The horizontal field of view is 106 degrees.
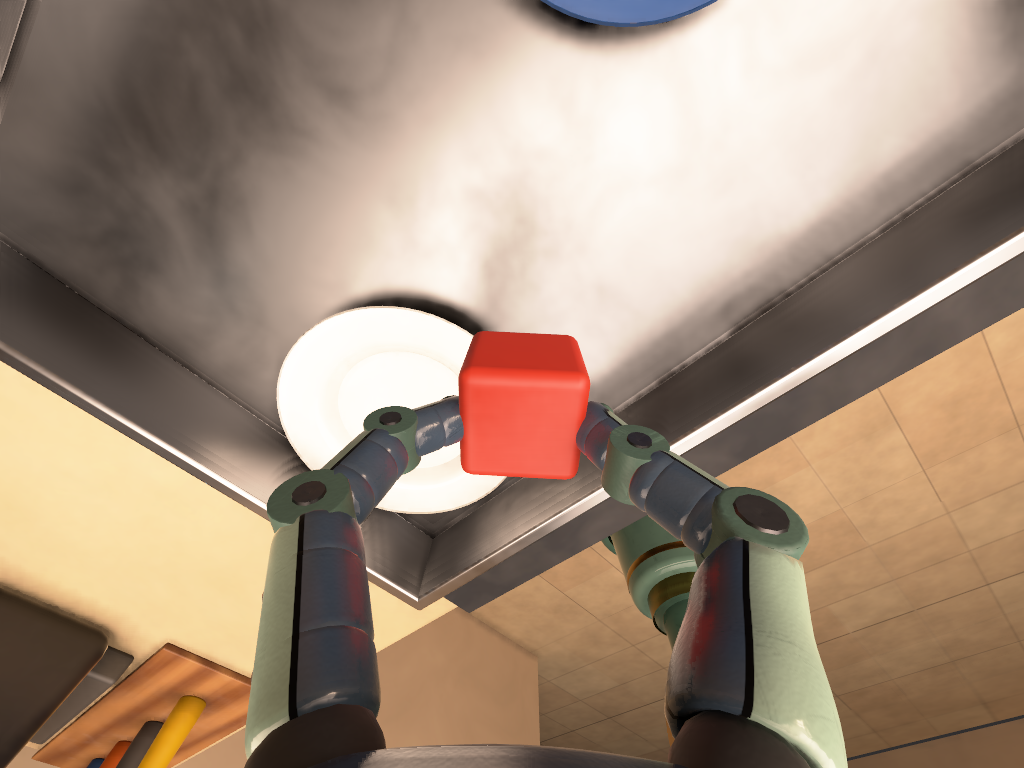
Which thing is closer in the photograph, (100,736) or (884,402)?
(100,736)

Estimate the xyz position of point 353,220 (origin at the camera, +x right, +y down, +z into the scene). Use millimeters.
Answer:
(-86, -89, 208)

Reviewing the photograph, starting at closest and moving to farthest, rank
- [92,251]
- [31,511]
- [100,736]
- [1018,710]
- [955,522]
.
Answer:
[92,251] < [31,511] < [100,736] < [955,522] < [1018,710]

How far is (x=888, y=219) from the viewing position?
0.660ft

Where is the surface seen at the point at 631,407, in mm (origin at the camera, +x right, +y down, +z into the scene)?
(79, 16, 254)

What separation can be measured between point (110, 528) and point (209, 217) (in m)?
0.329

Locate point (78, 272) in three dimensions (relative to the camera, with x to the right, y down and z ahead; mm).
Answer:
(-256, -66, 226)

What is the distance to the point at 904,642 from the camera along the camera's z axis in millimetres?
1978

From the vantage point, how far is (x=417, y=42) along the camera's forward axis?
0.564 feet

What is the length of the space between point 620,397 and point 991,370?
1779 millimetres

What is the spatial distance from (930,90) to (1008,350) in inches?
67.64

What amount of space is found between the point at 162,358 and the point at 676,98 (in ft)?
1.079

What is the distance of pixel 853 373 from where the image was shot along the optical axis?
247mm

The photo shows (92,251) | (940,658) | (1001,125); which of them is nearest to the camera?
(1001,125)

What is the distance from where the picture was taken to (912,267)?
17.6 cm

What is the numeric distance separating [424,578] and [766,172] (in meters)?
0.335

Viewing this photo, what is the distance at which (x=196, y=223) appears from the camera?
21.1 cm

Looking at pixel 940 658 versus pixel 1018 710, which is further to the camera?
pixel 1018 710

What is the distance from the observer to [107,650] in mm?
440

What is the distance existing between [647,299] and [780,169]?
0.283 ft

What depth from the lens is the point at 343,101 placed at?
0.183 metres

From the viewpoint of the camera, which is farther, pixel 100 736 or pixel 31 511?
pixel 100 736

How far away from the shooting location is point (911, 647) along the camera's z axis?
1997 mm
